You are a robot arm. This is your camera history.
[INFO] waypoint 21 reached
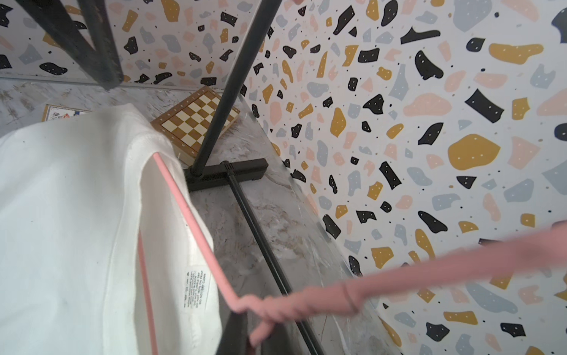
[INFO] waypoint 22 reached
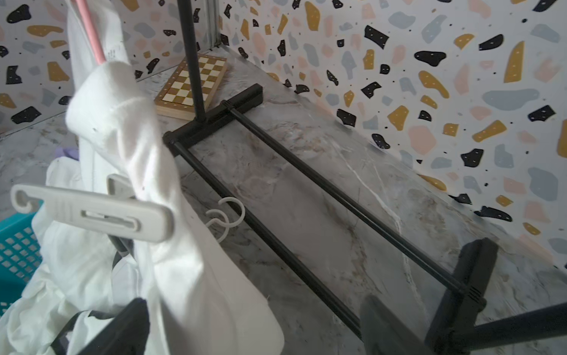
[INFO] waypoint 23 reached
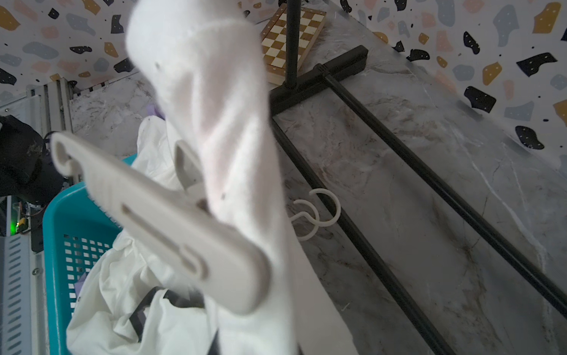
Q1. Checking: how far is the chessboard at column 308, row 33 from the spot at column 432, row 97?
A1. Roughly 0.295m

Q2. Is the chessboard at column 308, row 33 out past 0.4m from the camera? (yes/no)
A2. Yes

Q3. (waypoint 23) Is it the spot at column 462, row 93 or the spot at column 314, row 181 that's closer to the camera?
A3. The spot at column 314, row 181

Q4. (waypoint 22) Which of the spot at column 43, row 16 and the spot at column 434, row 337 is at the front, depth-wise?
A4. The spot at column 434, row 337

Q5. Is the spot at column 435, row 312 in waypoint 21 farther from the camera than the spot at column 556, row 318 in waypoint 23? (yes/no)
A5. Yes

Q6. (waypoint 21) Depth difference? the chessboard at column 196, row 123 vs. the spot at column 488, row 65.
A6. Roughly 0.148m

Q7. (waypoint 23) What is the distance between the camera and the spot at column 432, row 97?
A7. Roughly 0.547m

